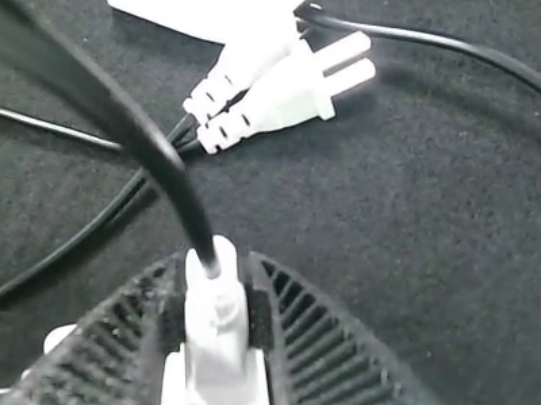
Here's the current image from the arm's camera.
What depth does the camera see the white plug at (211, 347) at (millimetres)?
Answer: roughly 119 mm
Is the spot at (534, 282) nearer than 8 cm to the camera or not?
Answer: nope
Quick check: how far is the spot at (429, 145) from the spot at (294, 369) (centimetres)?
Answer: roughly 10 cm
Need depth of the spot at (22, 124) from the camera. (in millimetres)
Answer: roughly 183 mm
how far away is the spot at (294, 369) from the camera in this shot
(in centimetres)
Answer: roughly 10 cm
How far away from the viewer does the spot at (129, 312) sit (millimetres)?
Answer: roughly 108 mm
